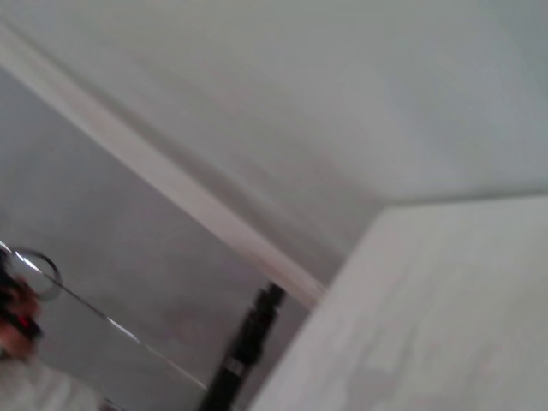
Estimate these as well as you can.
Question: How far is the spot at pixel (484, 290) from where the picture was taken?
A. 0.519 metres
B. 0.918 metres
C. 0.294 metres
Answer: A

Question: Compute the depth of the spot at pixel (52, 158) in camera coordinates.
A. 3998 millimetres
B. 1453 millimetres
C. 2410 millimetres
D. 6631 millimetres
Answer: B

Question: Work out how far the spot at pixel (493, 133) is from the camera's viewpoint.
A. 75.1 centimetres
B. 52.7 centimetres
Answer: B

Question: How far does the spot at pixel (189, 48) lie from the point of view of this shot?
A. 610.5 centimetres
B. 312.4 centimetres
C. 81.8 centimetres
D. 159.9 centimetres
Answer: C

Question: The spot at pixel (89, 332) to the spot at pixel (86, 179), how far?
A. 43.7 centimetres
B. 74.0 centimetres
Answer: A

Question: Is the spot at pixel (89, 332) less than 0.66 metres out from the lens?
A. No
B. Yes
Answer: A

